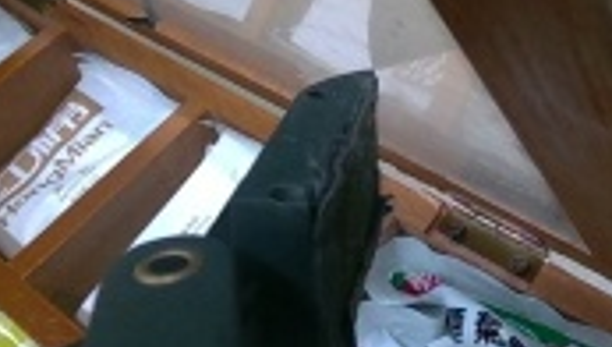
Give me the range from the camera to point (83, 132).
23.7 cm
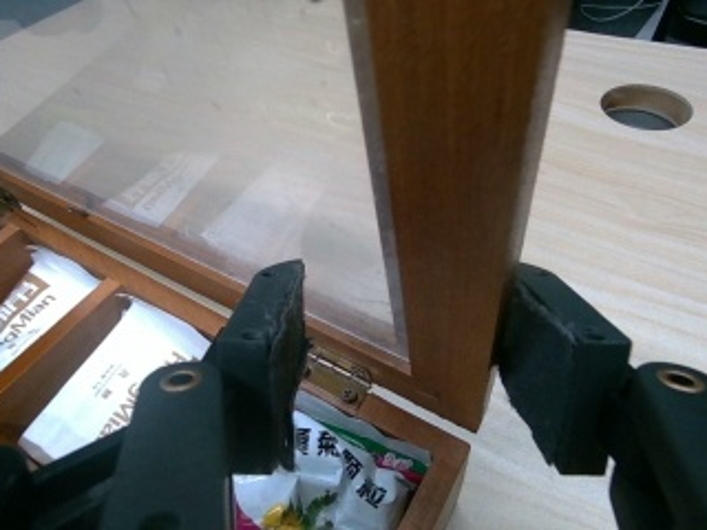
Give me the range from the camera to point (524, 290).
8.4 cm
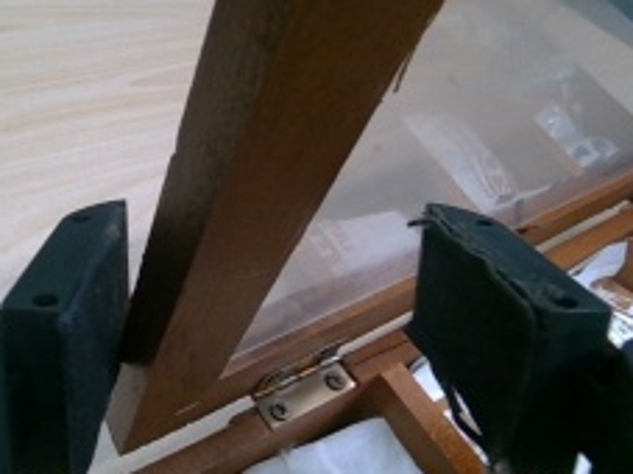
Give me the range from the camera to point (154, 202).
22.4 cm
